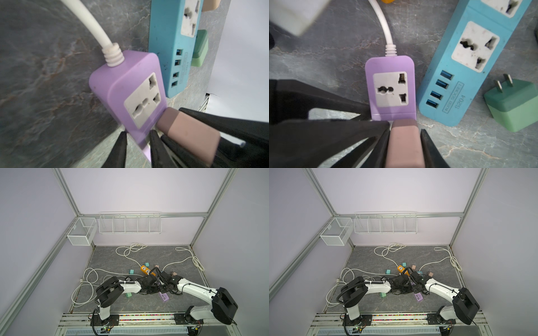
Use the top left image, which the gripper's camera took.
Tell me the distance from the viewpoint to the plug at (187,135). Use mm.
~76mm

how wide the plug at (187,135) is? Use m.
~0.025m

